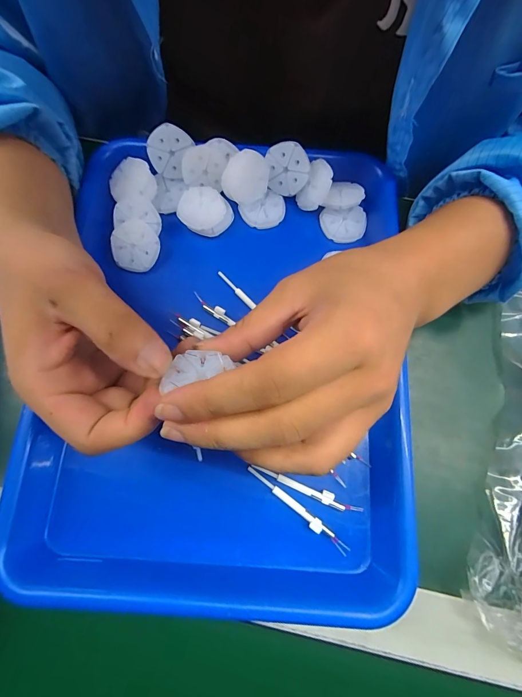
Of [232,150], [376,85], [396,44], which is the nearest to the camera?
[396,44]

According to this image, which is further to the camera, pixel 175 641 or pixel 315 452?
pixel 175 641

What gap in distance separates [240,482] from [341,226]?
215mm

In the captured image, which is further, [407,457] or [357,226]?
[357,226]

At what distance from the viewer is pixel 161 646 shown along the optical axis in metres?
0.48

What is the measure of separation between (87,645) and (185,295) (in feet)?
1.73

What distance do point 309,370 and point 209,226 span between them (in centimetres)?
18.2

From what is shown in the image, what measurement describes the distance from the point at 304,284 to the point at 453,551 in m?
0.20

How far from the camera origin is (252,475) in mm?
234

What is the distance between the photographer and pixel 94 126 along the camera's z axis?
12.41 inches

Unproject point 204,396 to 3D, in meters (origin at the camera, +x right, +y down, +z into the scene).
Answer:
(-0.023, 0.020, 0.141)

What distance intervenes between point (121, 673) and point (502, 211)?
662 millimetres

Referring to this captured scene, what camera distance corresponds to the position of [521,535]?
21.7 centimetres

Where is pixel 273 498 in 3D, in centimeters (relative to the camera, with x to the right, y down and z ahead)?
(0.8, 10.0, 22.9)

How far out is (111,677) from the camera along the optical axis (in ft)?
1.48

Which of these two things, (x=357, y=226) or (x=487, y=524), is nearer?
(x=487, y=524)

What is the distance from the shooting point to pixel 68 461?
0.768 feet

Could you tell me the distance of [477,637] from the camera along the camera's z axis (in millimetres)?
212

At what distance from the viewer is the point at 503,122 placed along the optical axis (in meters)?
0.24

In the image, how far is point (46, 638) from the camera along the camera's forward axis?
1.544 feet

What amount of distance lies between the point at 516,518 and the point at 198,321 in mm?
253

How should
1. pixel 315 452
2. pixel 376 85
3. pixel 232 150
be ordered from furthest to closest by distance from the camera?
pixel 232 150 > pixel 376 85 > pixel 315 452

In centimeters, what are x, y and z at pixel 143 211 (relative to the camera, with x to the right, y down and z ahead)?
(-9.2, -10.8, 26.9)
